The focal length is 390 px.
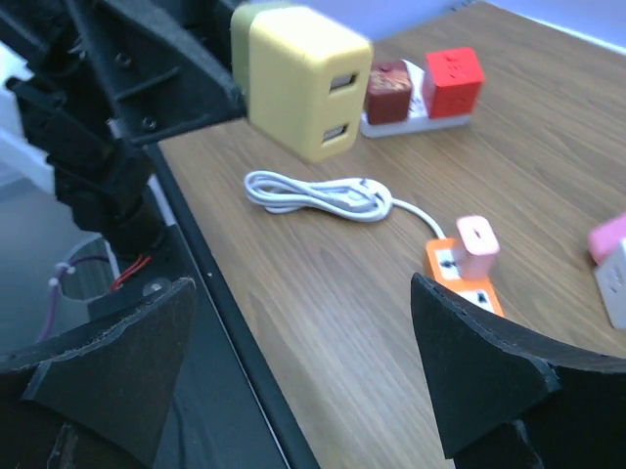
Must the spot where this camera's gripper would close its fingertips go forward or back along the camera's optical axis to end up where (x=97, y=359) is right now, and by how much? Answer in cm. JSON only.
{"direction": "back", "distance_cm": 6.5}

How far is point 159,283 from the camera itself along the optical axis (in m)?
0.423

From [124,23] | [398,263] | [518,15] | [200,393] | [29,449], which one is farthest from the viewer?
[518,15]

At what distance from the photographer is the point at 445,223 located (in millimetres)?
438

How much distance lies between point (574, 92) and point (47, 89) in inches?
25.64

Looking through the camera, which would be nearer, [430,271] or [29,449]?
[29,449]

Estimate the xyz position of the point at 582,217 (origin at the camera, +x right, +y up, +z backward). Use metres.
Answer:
(0.294, 0.022, -0.421)

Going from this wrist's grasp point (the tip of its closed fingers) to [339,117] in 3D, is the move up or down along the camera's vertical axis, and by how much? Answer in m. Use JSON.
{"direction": "up", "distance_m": 0.060}

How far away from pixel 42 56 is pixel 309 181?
0.312 metres

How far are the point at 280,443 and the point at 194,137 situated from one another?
46.4 cm

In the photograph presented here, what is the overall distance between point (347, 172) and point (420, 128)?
124 mm

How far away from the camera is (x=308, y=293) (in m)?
0.401

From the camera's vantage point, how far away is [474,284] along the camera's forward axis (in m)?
0.352

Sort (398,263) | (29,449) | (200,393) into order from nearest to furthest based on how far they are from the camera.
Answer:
(29,449) → (200,393) → (398,263)

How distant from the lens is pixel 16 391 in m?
0.062

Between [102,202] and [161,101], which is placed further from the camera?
[102,202]

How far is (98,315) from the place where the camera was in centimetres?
41.2

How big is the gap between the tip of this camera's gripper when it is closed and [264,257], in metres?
0.294

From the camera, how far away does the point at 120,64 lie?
182mm

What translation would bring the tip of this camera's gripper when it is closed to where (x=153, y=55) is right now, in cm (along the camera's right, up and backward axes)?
(-6.6, 9.9, -1.9)

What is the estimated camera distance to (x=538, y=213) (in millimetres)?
432

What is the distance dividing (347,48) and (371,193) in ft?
1.065

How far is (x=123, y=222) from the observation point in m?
0.399

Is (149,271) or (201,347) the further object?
(149,271)

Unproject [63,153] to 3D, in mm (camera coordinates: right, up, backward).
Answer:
(-200, 66, -304)

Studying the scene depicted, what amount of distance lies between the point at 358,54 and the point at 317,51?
15 millimetres

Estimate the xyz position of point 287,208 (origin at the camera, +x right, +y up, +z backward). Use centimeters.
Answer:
(-3.4, 3.5, -47.0)
